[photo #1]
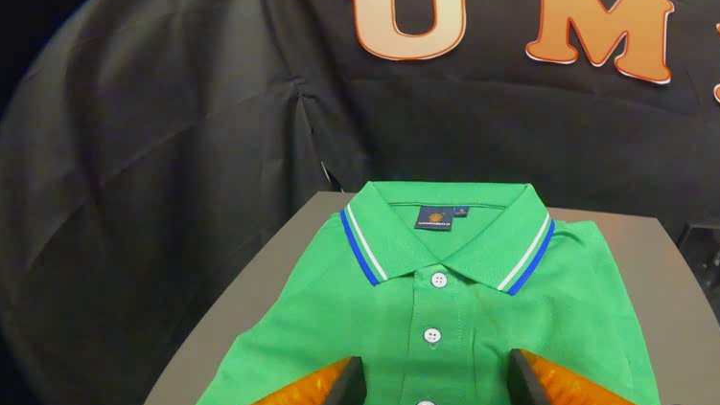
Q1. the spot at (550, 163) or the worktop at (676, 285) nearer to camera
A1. the worktop at (676, 285)

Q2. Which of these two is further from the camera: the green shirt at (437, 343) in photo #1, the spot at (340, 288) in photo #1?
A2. the spot at (340, 288) in photo #1

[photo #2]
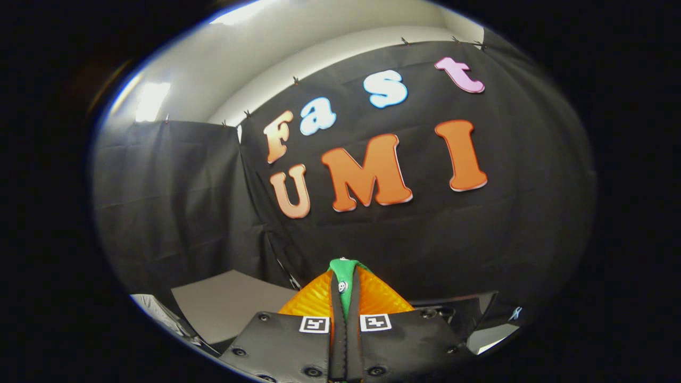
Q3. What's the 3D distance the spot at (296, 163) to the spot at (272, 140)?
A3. approx. 33.3 cm

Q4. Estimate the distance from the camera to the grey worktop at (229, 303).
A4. approx. 29.0 cm

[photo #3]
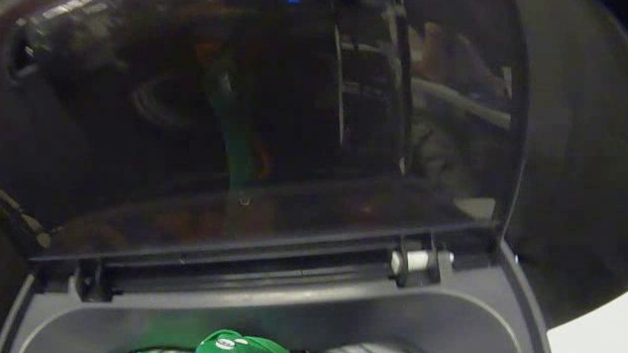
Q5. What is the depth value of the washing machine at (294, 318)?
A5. approx. 19.5 cm

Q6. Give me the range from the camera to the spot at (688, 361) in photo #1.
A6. approx. 9.4 cm

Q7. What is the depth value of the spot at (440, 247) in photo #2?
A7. approx. 61.3 cm

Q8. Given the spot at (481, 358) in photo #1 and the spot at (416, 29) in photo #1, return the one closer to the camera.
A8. the spot at (481, 358) in photo #1

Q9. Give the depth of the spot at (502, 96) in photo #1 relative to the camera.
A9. approx. 68.2 cm

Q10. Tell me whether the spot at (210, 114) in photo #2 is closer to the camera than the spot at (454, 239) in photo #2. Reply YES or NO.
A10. NO

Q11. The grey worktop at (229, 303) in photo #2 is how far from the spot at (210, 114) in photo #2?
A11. approx. 330.3 cm

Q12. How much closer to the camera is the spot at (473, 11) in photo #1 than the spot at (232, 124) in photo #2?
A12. 81.2 cm

